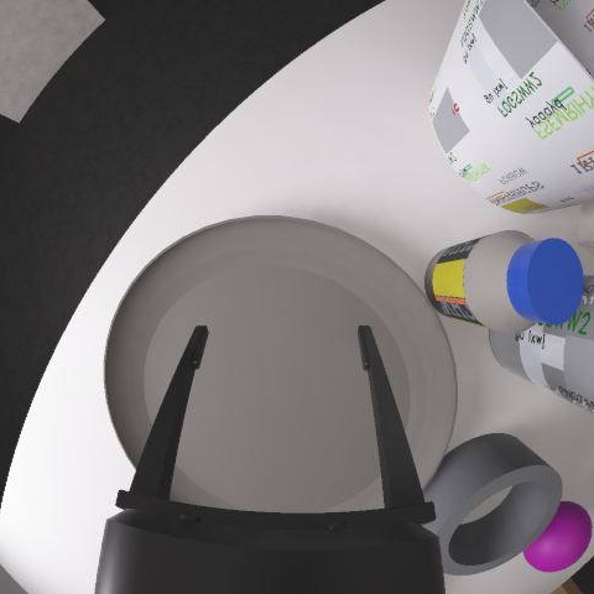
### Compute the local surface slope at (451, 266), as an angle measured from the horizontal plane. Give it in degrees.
90°.

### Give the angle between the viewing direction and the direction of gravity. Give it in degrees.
6°.

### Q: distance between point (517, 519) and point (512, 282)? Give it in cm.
20 centimeters.

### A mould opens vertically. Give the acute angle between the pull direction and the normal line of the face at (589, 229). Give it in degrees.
90°.

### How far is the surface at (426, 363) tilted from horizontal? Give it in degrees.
22°.

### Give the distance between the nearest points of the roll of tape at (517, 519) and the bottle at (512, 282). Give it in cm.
9 centimeters.

